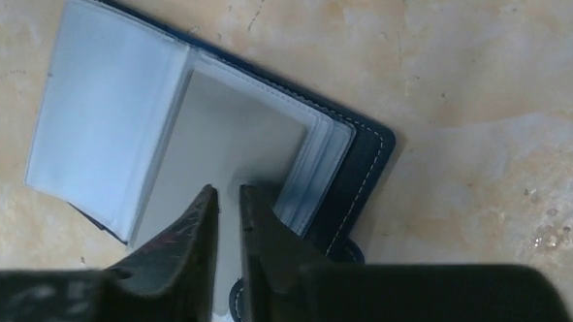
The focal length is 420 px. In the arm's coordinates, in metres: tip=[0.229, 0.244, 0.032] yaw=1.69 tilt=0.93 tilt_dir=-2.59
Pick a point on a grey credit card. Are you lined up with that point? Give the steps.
Grey credit card: at (242, 136)
Spot straight below the gripper: (256, 184)
Offset right in the picture ≈ -0.001 m
Offset up in the picture ≈ 0.020 m
Picture right, in the arm's axes = (cos(yaw), sin(yaw)) = (cos(1.69), sin(1.69)) = (-0.119, 0.993)
Picture up, in the arm's axes = (-sin(yaw), cos(yaw)) = (-0.993, -0.119)
Move = offset right × picture right + offset up × picture up = -0.001 × (-0.119, 0.993) + 0.020 × (-0.993, -0.119) = (-0.020, -0.003) m
Target = tip + move = (0.229, 0.244) + (-0.020, -0.003) = (0.209, 0.241) m
Distance to move = √((-0.020)² + (-0.003)²) = 0.02022 m
Lined up (within 0.02 m)? 0.02022 ≥ 0.02, so no
